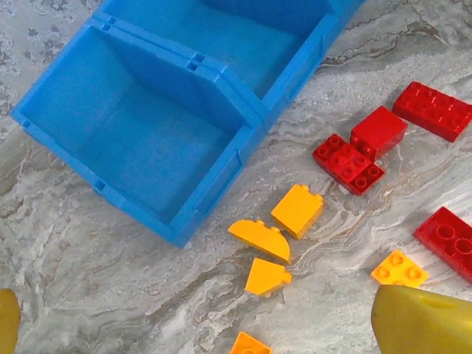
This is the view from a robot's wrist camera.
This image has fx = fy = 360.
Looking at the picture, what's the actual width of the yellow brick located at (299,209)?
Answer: 3.4cm
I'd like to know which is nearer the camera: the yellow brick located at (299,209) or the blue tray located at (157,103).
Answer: the yellow brick
